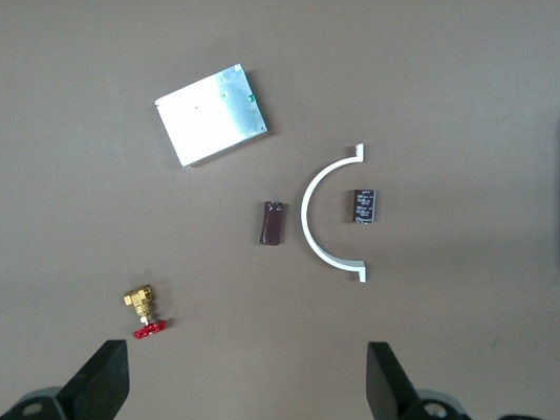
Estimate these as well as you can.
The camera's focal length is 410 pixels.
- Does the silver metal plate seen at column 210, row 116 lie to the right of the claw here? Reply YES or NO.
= NO
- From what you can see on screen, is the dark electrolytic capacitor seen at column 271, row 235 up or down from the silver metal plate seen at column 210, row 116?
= down
